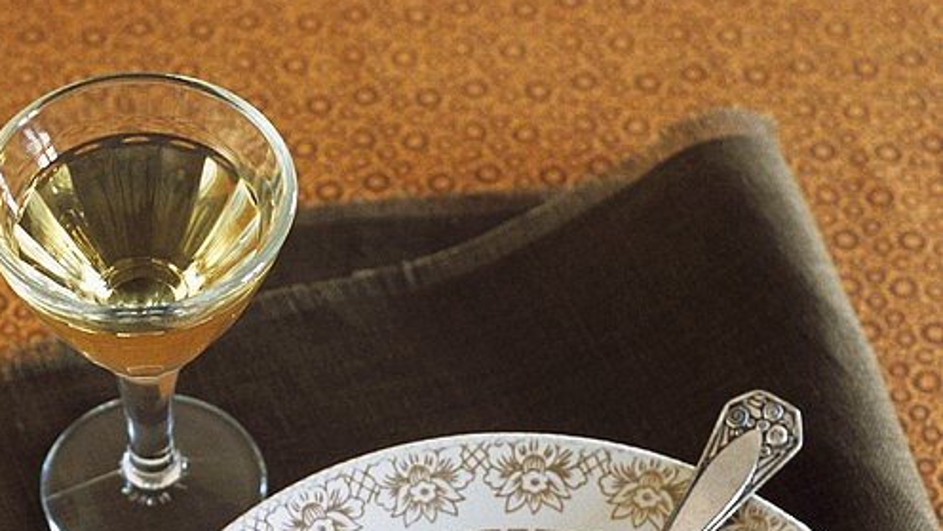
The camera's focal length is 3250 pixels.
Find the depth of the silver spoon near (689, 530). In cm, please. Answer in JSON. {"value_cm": 83.7}
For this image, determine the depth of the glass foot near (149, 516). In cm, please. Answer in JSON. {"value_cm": 90.2}
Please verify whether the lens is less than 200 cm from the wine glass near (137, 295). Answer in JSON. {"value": true}
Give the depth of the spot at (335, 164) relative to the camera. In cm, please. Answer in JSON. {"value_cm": 100.5}
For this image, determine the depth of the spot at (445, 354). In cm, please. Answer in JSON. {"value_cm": 93.5}
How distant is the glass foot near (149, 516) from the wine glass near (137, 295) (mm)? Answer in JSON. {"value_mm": 69}
